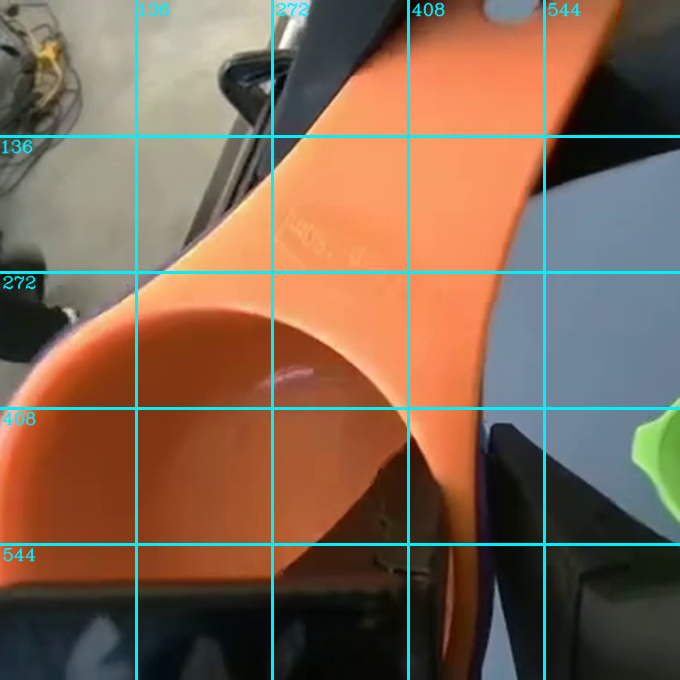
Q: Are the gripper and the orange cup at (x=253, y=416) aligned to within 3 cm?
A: no
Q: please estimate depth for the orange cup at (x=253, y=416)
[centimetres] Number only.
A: 12.1
